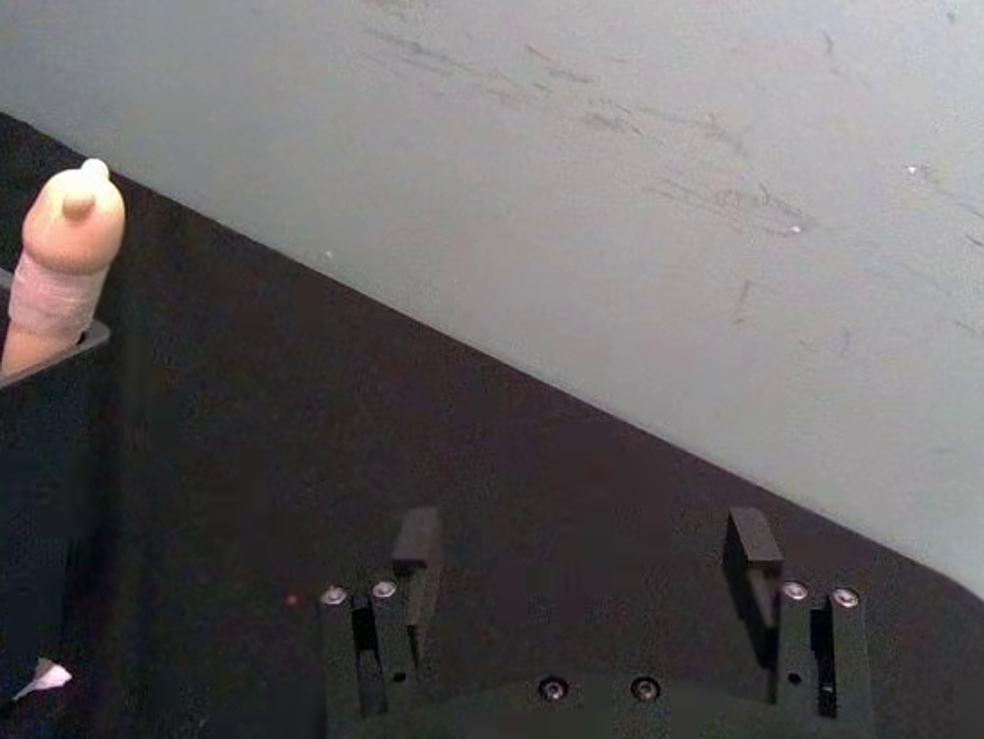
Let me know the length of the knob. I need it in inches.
1.8
